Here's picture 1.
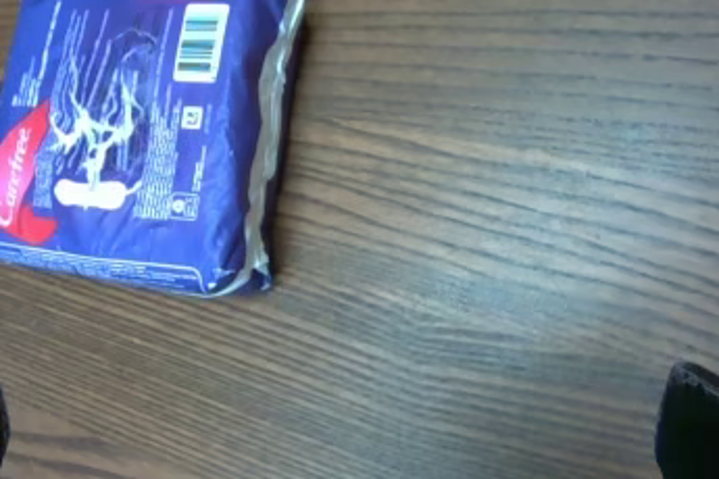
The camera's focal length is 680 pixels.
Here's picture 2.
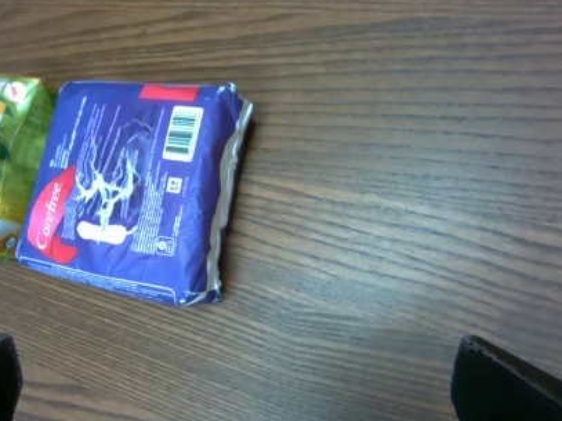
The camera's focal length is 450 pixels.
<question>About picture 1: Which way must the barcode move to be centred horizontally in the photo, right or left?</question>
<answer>Right.</answer>
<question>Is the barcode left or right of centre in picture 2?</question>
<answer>Left.</answer>
